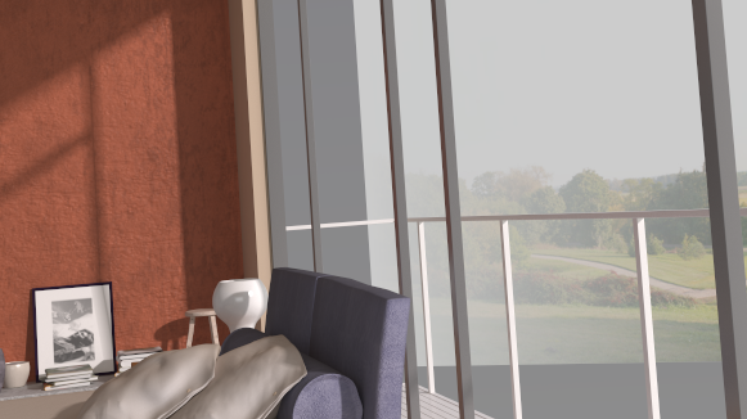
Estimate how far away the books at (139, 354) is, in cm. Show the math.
Edges: (116, 357), (162, 350)
Physical span ≈ 27.3 cm
Apparent span = √((162 - 116)² + (357 - 350)²) = 47 px
Focal length ≈ 1140 px
Distance from the camera = focal length × physical span / apparent span = 1140 × 27.3 / 47 = 662.2 cm
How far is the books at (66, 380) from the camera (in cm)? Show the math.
Edges: (43, 388), (97, 376)
Physical span ≈ 31.6 cm
Apparent span = √((97 - 43)² + (388 - 376)²) = 55 px
Distance from the camera = focal length × physical span / apparent span = 1140 × 31.6 / 55 = 655.0 cm
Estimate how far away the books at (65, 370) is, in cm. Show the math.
Edges: (44, 372), (92, 368)
Physical span ≈ 27.4 cm
Apparent span = √((92 - 44)² + (372 - 368)²) = 48 px
Distance from the camera = focal length × physical span / apparent span = 1140 × 27.4 / 48 = 650.8 cm
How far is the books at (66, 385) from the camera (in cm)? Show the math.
Edges: (43, 389), (94, 383)
Physical span ≈ 29.6 cm
Apparent span = √((94 - 43)² + (389 - 383)²) = 51 px
Distance from the camera = focal length × physical span / apparent span = 1140 × 29.6 / 51 = 661.6 cm
